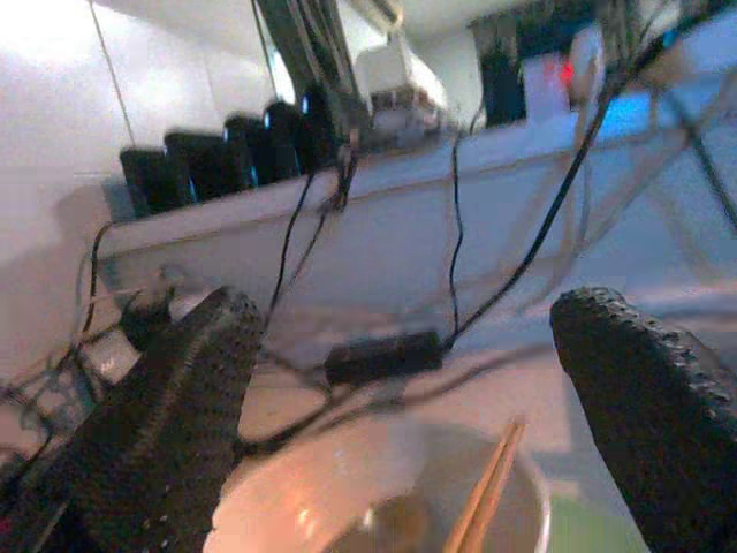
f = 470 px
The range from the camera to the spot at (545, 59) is 490 millimetres.
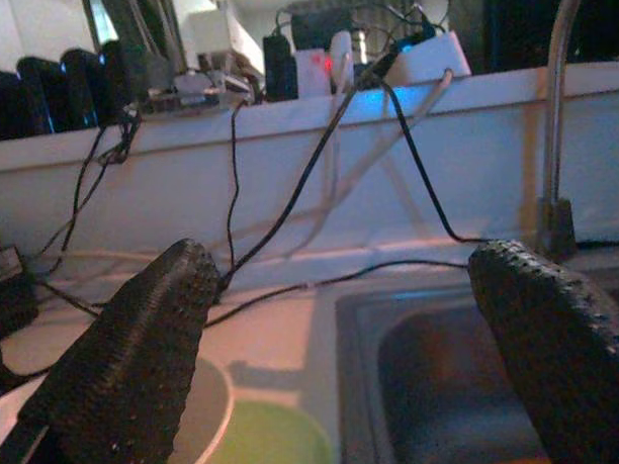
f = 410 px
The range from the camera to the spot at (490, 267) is 89 millimetres.
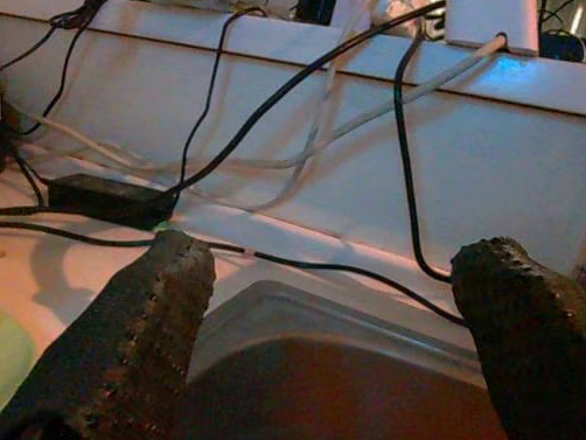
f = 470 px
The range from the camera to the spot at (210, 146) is 495 millimetres.
